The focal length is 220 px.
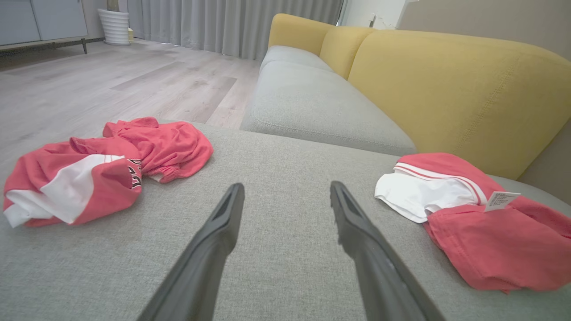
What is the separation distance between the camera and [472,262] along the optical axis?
21.8 cm

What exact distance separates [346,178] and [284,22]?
2.72 metres

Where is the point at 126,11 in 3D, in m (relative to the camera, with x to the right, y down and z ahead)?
(-2.257, -2.248, 2.945)

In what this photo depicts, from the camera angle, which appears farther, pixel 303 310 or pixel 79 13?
pixel 79 13

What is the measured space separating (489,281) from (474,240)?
4.4cm

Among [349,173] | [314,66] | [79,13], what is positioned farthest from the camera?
[79,13]

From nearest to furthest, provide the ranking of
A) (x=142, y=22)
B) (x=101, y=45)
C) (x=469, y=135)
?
(x=469, y=135)
(x=101, y=45)
(x=142, y=22)

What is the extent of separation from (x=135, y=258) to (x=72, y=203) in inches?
3.08

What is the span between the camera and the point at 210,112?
4.686ft

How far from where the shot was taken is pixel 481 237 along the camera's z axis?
0.729ft

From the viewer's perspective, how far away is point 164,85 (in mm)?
1686

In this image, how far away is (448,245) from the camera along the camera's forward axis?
9.17 inches

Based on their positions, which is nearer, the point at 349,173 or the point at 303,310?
the point at 303,310

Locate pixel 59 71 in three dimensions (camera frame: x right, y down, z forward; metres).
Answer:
(-1.698, -0.747, 1.543)

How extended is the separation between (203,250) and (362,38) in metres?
1.76

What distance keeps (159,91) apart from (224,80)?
0.73m

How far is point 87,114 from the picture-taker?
1.11 metres

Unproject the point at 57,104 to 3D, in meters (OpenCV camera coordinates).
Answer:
(-1.252, -0.358, 1.132)

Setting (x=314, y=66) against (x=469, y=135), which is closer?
(x=469, y=135)

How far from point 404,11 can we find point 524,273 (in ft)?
6.28

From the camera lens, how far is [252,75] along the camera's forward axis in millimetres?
2532

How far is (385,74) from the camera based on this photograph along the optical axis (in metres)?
1.04

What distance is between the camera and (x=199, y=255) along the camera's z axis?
68 millimetres
